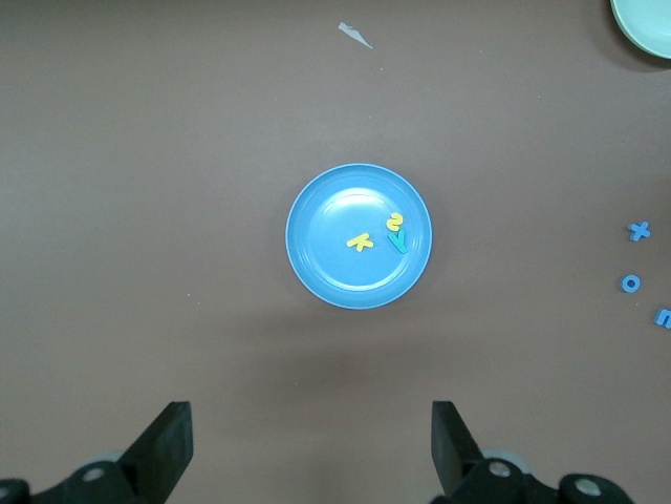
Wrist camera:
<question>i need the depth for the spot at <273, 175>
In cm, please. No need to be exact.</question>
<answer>57cm.</answer>
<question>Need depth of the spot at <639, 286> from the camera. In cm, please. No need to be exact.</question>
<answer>57cm.</answer>
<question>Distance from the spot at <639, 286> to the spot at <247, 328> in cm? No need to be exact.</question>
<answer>56cm.</answer>
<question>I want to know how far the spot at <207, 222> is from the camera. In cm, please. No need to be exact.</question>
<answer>57cm.</answer>
